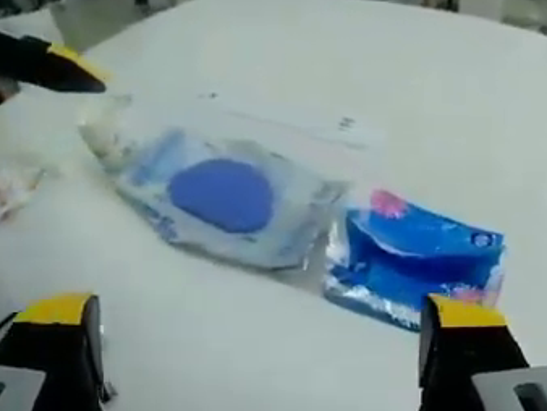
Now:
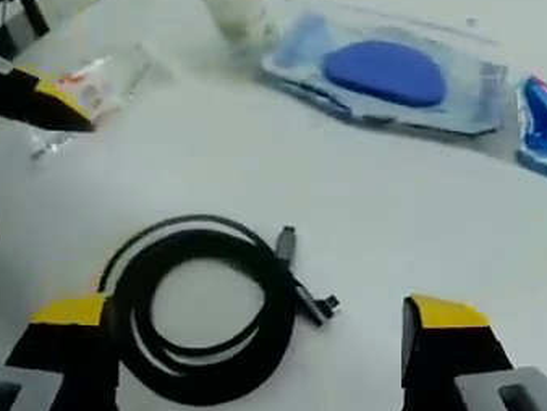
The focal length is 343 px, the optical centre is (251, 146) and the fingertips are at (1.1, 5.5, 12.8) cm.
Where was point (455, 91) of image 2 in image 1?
[280, 216]
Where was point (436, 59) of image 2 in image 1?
[273, 180]
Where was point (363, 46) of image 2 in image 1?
[209, 164]
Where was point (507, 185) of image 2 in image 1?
[307, 321]
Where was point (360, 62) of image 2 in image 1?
[199, 184]
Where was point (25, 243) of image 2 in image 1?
out of view
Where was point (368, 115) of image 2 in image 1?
[185, 242]
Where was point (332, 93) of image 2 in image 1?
[165, 215]
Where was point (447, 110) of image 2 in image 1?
[258, 240]
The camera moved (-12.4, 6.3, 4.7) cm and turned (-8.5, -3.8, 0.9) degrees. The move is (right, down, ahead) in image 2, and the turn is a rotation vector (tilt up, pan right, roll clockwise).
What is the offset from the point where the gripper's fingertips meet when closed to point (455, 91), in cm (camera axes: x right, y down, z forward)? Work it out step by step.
In image 1: (280, 216)
Lens distortion: too large to triangulate
Estimated depth ≈ 24.3 cm
Right of the camera ≈ 16.7 cm
Down from the camera ≈ -4.5 cm
From the fingertips = (right, down, depth) - fingertips = (16.7, -4.5, 24.3) - (1.1, 5.5, 12.8) = (15.6, -10.0, 11.5) cm
Between the fingers? no
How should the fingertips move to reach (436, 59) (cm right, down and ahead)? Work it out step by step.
In image 1: (273, 180)
Lens distortion: too large to triangulate
Estimated depth ≈ 27.2 cm
Right of the camera ≈ 16.8 cm
Down from the camera ≈ -7.9 cm
From the fingertips = (right, down, depth) - fingertips = (16.8, -7.9, 27.2) - (1.1, 5.5, 12.8) = (15.7, -13.4, 14.4) cm
Between the fingers? no
